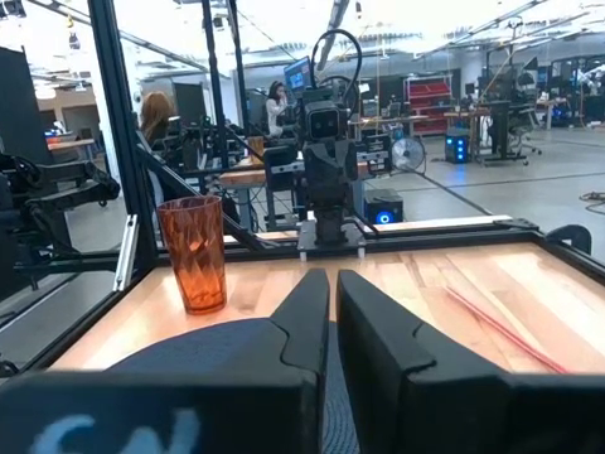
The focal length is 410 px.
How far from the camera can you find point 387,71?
4955mm

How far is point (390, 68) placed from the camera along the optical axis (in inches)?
194.79

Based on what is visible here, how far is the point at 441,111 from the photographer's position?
16.600 feet

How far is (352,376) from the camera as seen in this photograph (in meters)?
0.090

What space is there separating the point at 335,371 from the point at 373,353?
37.0 cm

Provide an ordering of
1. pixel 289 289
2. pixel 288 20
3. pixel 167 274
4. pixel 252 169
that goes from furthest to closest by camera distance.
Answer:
pixel 288 20, pixel 252 169, pixel 167 274, pixel 289 289

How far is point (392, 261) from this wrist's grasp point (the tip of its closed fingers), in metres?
0.639

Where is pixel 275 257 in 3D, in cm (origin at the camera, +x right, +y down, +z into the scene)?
(-5.4, 6.0, 80.4)

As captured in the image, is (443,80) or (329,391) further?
(443,80)

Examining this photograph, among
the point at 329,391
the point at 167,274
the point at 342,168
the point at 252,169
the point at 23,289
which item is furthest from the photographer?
the point at 23,289

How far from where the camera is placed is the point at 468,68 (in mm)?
4978

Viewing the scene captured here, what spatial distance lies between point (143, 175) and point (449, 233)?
603mm

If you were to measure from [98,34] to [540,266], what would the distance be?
0.823m

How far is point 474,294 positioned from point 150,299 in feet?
1.654

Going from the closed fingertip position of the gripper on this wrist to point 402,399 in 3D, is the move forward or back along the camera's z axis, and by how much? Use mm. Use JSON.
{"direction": "back", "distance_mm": 48}

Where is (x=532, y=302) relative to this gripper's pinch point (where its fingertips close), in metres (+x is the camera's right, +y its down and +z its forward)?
(0.292, 0.080, 0.426)

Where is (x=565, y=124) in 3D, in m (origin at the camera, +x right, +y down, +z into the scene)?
(3.299, -1.290, 5.134)

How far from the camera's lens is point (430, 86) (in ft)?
16.280

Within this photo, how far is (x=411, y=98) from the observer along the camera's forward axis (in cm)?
500.6

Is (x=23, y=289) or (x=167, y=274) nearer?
(x=167, y=274)

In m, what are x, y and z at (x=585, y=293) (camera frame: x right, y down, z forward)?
(0.375, 0.088, 0.544)

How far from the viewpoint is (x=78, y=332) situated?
571mm

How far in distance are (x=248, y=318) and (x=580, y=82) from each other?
5926mm

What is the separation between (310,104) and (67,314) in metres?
2.644

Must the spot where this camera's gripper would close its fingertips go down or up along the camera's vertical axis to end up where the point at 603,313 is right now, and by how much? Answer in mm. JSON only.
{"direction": "down", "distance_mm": 85}

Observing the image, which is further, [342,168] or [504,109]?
[504,109]

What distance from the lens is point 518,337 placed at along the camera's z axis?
45.8 cm
